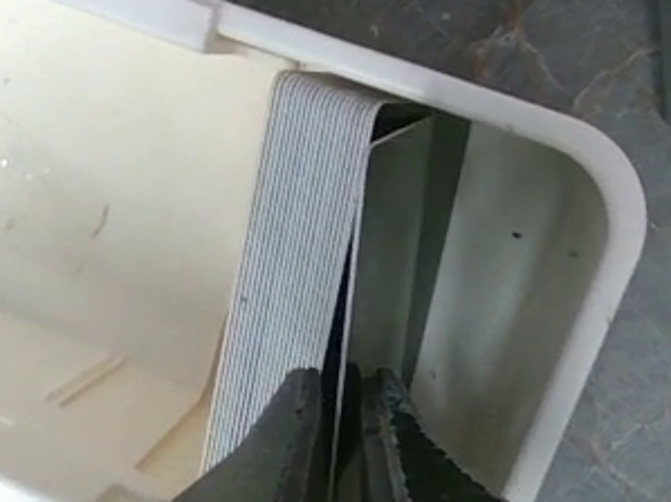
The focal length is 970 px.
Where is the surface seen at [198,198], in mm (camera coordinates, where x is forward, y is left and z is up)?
(211, 30, 11)

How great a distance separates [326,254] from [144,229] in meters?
0.08

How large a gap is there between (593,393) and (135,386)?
9.9 centimetres

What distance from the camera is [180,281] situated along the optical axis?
0.22 metres

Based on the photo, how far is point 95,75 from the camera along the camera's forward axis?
0.697ft

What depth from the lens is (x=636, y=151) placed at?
194mm

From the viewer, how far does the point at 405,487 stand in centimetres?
9.6

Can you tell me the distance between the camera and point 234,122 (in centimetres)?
20.6

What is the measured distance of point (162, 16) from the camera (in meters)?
0.15

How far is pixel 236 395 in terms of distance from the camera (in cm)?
15.2

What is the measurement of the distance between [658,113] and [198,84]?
9.4 cm

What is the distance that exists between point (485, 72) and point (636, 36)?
0.03 m

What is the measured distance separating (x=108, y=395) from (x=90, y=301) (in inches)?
1.00

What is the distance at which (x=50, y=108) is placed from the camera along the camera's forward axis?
21.7cm

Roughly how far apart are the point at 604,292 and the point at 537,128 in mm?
25

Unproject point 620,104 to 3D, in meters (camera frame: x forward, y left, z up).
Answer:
(0.193, -0.057, 0.029)

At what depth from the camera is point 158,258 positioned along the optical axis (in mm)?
217

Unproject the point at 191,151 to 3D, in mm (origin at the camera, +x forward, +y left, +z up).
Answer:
(210, 31, 21)
